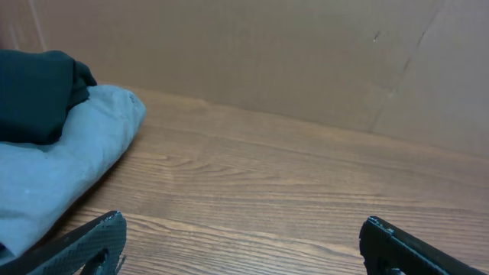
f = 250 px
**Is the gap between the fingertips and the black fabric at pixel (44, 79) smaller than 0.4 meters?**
Yes.

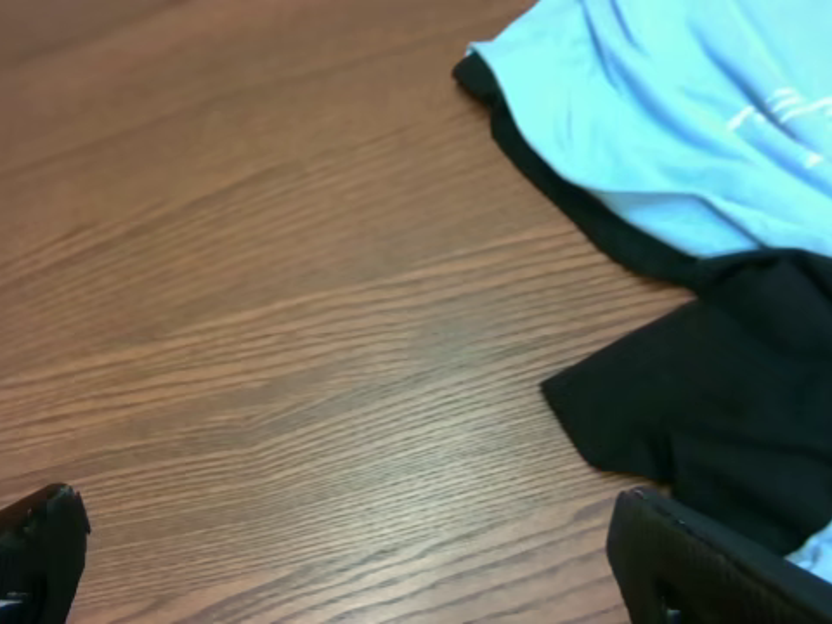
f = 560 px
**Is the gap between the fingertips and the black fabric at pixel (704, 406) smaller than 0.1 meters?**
No.

